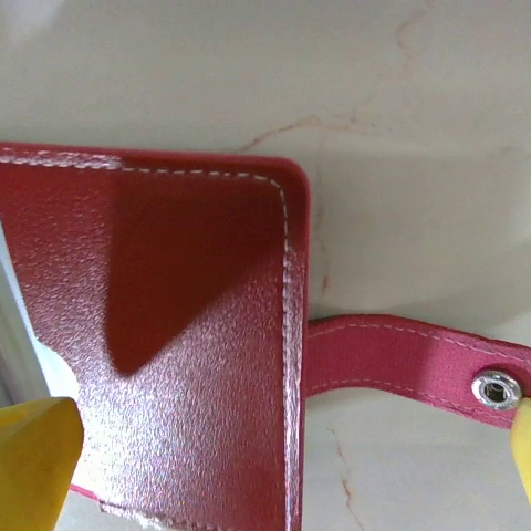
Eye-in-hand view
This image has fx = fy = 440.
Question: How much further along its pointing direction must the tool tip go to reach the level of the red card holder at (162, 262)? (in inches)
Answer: 0.4

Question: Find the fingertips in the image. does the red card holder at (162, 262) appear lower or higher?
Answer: higher

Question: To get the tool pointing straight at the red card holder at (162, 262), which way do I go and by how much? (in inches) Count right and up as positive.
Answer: (-1.1, 1.3)

